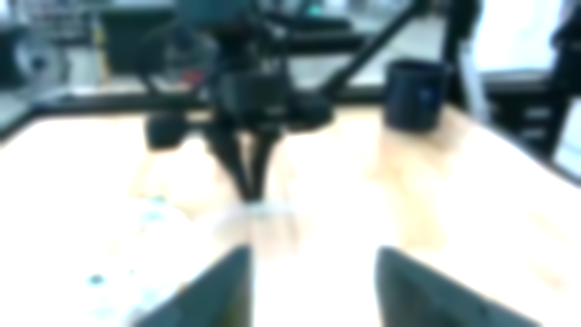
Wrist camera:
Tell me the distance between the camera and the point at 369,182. About 53.4 centimeters
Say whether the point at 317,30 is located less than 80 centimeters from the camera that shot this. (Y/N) N
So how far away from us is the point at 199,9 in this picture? About 33.8 centimeters
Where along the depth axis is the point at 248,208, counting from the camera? About 45.8 centimeters
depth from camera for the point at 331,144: About 64.1 centimeters
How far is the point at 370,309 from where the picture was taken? About 33.7 centimeters
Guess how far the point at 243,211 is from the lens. About 45.6 centimeters
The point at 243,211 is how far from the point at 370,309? About 18.1 centimeters
